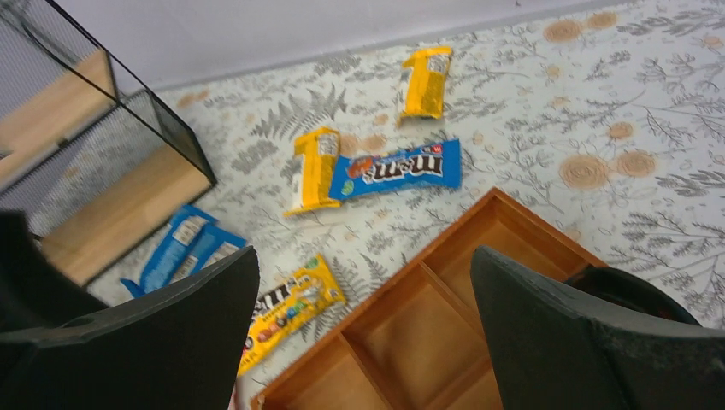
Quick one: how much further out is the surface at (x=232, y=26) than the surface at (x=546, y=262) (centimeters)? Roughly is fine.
Roughly 30 cm
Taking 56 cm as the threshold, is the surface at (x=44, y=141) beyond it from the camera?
No
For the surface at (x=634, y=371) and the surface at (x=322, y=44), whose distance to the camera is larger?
The surface at (x=322, y=44)
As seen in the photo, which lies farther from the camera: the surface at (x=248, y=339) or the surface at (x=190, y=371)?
The surface at (x=248, y=339)
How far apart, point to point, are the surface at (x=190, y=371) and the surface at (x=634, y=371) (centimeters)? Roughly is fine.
Roughly 9 cm
